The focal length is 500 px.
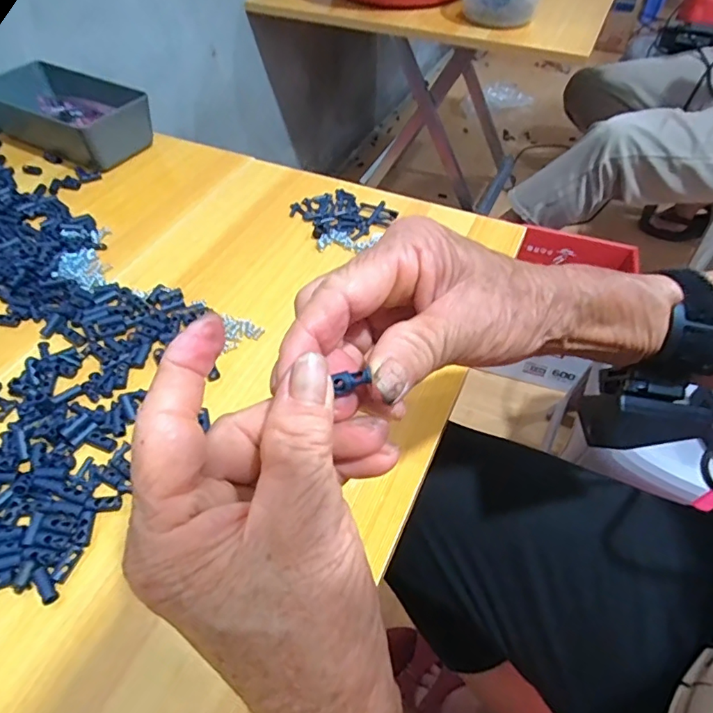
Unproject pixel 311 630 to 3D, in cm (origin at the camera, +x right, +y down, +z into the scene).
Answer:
(-1.2, 7.7, 14.3)

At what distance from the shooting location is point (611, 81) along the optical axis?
3.238ft

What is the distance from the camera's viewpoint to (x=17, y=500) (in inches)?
11.75

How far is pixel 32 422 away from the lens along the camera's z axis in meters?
0.331

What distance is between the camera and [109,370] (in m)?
0.358

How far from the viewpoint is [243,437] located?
181 mm

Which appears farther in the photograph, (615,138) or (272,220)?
(615,138)

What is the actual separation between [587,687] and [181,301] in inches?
15.92

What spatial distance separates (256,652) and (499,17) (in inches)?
35.39

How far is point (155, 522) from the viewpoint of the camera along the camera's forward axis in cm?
15.1

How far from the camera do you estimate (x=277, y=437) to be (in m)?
0.165

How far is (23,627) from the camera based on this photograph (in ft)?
0.856

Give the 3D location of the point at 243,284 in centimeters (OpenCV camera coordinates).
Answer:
(-9.4, -6.0, 42.2)

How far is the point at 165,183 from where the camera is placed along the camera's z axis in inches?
20.70

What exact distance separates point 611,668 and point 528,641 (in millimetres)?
56

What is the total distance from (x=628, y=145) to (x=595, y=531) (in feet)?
2.177

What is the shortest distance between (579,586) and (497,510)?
0.241 ft

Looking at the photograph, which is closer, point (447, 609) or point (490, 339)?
point (490, 339)

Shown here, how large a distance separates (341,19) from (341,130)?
1.773 ft

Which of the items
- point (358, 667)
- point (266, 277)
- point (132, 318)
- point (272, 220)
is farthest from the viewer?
point (272, 220)

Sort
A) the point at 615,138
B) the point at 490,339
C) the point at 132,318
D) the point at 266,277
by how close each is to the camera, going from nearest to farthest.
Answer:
the point at 490,339 → the point at 132,318 → the point at 266,277 → the point at 615,138

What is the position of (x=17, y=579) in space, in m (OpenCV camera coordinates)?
(-0.177, 0.117, 0.271)
